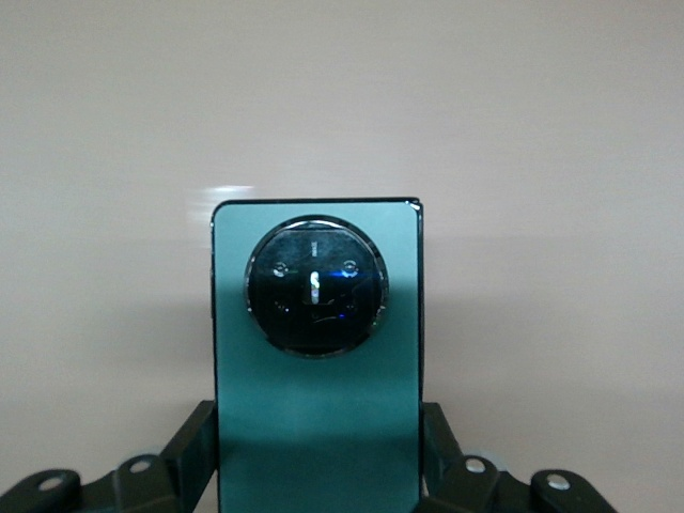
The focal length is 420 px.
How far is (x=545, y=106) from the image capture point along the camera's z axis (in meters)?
0.208

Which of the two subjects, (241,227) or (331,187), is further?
(331,187)

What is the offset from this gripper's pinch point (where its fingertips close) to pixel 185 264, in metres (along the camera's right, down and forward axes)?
(-0.069, -0.061, 0.040)

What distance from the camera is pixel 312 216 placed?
4.90 inches

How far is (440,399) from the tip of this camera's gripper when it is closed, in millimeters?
73

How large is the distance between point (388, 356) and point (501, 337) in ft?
0.345

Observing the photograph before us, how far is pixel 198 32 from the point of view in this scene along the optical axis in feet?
0.668

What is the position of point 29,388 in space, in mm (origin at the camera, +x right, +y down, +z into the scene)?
(-156, 63, 203)

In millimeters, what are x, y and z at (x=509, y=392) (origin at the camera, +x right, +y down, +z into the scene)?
(83, 67, 208)

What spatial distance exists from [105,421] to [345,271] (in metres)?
0.163

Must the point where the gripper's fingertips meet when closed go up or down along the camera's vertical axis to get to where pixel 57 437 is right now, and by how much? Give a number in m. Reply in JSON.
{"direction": "down", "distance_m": 0.025}

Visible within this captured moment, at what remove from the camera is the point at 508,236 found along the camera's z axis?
0.208m

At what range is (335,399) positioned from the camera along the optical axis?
12.7 centimetres

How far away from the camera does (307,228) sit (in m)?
0.123

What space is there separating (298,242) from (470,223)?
0.115 m

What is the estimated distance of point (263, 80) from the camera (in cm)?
20.5

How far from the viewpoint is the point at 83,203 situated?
8.00 inches

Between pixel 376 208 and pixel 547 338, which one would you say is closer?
pixel 376 208

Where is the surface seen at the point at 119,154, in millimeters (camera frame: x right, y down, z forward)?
(-112, -53, 203)

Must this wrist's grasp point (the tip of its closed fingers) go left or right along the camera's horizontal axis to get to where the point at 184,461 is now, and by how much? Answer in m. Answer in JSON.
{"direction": "left", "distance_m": 0.037}

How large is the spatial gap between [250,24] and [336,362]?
174 mm

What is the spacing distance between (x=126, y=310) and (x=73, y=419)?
2.37 inches

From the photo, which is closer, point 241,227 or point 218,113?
point 241,227

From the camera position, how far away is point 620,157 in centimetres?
20.9

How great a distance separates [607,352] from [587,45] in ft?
0.513
